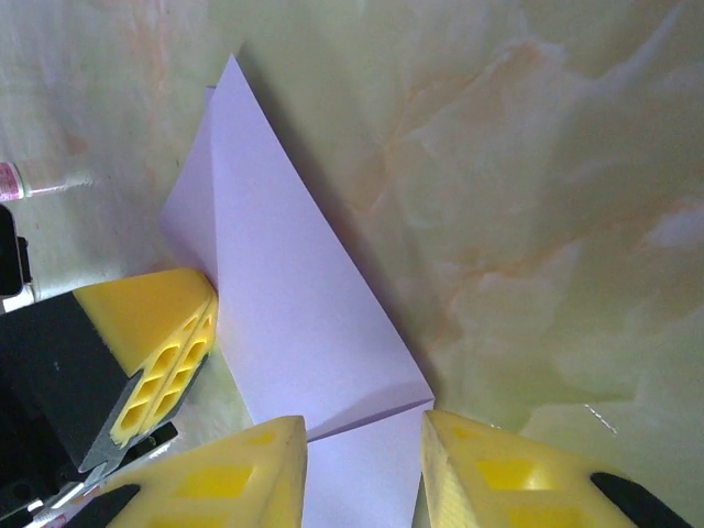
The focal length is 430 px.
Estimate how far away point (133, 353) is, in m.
0.135
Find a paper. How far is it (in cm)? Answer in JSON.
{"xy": [311, 347], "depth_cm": 13.1}
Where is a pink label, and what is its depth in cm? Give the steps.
Position in the image: (11, 187)
Edges: (12, 165), (12, 199)
Span in pixels = 199 − 165 = 34 px
Actual span ≈ 2.6 cm
Depth = focal length × actual span / span in pixels = 430 × 2.6 / 34 = 32.9 cm
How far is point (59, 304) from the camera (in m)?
0.136
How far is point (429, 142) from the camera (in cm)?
8.4
